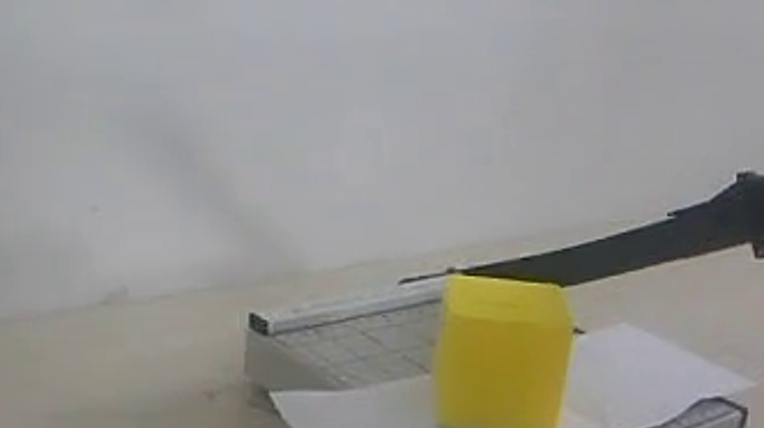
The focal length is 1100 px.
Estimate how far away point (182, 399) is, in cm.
62.9
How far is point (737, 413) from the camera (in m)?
0.609
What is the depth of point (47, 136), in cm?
66.5
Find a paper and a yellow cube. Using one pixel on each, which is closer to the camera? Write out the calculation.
Paper: pixel (631, 383), depth: about 62.4 cm
Yellow cube: pixel (505, 348), depth: about 53.6 cm
Compare the depths: 53.6 < 62.4
Answer: yellow cube
